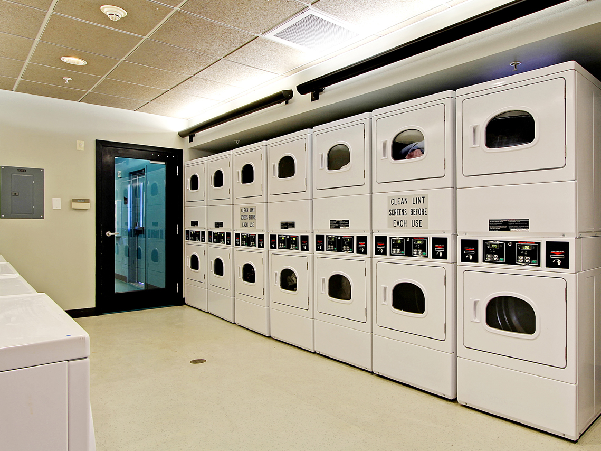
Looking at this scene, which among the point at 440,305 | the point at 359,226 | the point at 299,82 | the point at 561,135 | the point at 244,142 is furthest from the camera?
the point at 244,142

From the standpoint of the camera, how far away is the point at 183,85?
14.4 feet

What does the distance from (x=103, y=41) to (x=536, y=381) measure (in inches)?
160

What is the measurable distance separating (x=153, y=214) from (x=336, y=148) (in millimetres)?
3352

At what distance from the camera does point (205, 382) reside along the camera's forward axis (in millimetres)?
3029

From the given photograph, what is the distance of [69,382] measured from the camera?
0.76 metres

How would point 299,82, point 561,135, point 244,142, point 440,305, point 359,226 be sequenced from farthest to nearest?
point 244,142, point 299,82, point 359,226, point 440,305, point 561,135

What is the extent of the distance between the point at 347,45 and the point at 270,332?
2950 mm

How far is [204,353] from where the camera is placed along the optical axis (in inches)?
145

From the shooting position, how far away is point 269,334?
4.24 meters

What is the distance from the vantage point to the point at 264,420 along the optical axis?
8.08ft

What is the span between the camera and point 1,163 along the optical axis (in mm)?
4529

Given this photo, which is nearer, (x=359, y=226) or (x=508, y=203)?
(x=508, y=203)

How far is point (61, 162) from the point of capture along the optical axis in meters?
4.93

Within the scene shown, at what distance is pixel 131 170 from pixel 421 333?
4.53 meters

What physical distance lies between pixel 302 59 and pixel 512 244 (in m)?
2.46

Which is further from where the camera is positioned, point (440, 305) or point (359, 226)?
point (359, 226)

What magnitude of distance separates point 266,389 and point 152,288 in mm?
3392

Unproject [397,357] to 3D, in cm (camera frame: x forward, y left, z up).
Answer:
(303, -74, -101)

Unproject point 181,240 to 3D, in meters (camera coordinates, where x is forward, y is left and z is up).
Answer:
(5.90, 1.82, -0.23)

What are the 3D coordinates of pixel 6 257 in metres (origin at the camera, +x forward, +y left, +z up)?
(4.55, 3.52, -0.38)

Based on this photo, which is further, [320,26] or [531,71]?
[320,26]

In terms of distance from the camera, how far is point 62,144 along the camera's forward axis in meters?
4.94
